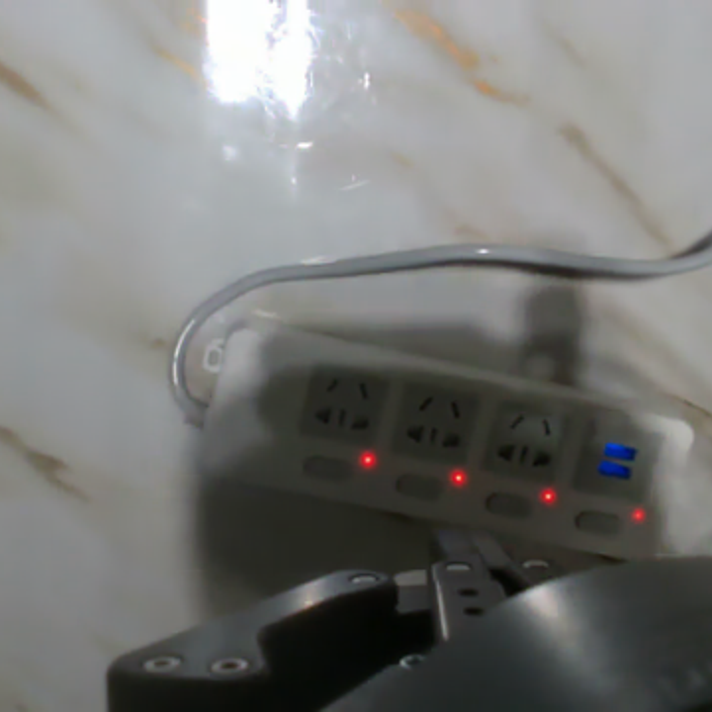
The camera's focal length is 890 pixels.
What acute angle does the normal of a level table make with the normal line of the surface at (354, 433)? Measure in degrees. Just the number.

1

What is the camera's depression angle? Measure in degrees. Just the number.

78

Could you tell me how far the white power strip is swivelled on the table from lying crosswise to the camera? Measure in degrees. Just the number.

13

